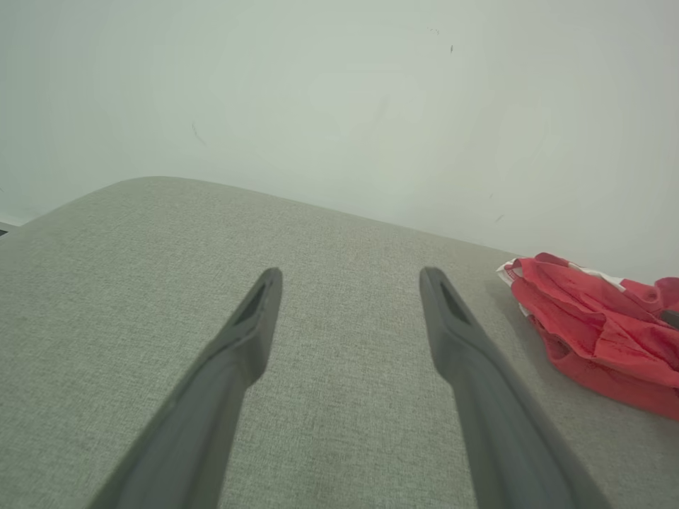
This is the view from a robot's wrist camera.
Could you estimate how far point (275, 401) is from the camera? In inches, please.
8.1 in

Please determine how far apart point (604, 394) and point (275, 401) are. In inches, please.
9.6 in

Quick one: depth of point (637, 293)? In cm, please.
27.1 cm

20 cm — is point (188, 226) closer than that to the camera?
no

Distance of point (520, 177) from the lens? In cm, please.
60.8 cm

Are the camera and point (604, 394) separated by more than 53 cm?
no

